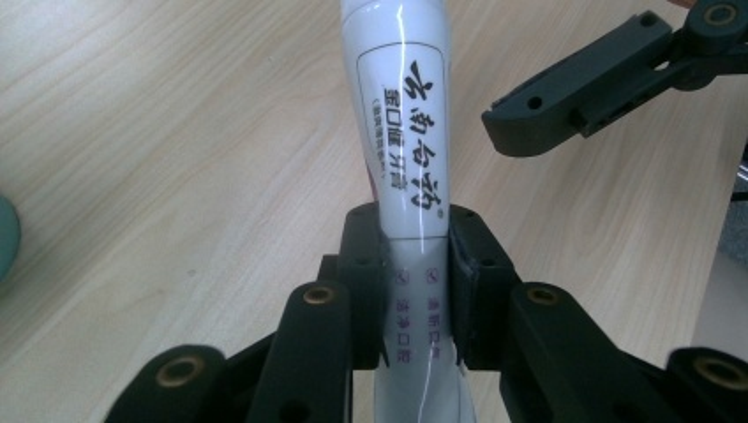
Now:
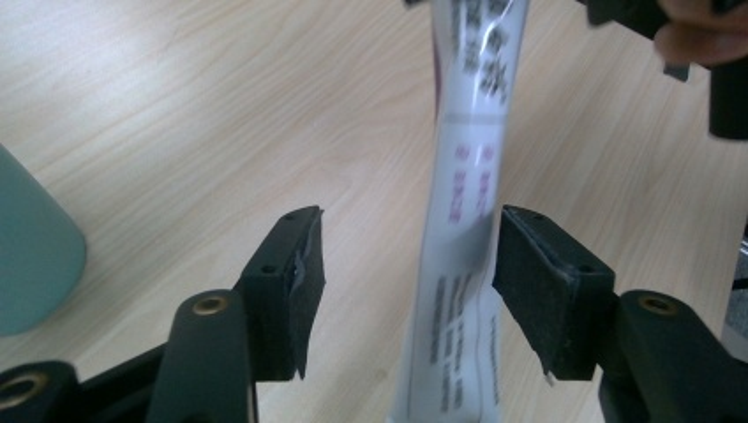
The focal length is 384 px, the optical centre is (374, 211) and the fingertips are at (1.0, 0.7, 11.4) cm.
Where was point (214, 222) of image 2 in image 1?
[166, 180]
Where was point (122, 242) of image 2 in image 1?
[62, 209]
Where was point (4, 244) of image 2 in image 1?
out of view
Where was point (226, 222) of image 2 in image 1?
[180, 179]
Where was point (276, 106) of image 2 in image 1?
[225, 39]
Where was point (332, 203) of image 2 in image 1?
[298, 149]
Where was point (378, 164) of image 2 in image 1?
[347, 101]
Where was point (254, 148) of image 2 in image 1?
[204, 91]
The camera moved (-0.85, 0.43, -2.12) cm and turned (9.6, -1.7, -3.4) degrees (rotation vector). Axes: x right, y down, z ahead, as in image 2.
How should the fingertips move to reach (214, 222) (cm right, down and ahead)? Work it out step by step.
In image 1: (166, 180)
Lens distortion: small
With the camera's turn undone = (166, 180) rotated by (-9.6, 1.7, 3.4) degrees = (181, 233)
Parallax in x = 181 - 214 = -33 px
Pixels from centre = 181 - 374 = -193 px
Depth = (focal length * move right - pixels from centre * move ahead) / parallax = (384 * (-0.85) - (-193) * (-2.12)) / (-33) = (-326.4 - 409.16) / (-33) = -735.56 / (-33) = 22.3 cm
Right of the camera = (x - centre x) * depth / focal length = (214 - 374) * 22.3 / 384 = -9.3 cm
Down from the camera = (y - centre y) * depth / focal length = (222 - 211) * 22.3 / 384 = 0.6 cm
Offset = (right, down, depth) - fingertips = (-9.3, 0.6, 22.3) - (1.0, 0.7, 11.4) = (-10.3, -0.1, 10.9) cm
Between the fingers? no
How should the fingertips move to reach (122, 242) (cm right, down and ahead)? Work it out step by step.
In image 1: (62, 209)
Lens distortion: small
With the camera's turn undone = (62, 209) rotated by (-9.6, 1.7, 3.4) degrees = (77, 255)
Parallax in x = 77 - 122 = -45 px
Pixels from centre = 77 - 374 = -297 px
Depth = (focal length * move right - pixels from centre * move ahead) / parallax = (384 * (-0.85) - (-297) * (-2.12)) / (-45) = (-326.4 - 629.64) / (-45) = -956.04 / (-45) = 21.2 cm
Right of the camera = (x - centre x) * depth / focal length = (122 - 374) * 21.2 / 384 = -13.9 cm
Down from the camera = (y - centre y) * depth / focal length = (242 - 211) * 21.2 / 384 = 1.7 cm
Offset = (right, down, depth) - fingertips = (-13.9, 1.7, 21.2) - (1.0, 0.7, 11.4) = (-14.9, 1.0, 9.8) cm
Between the fingers? no
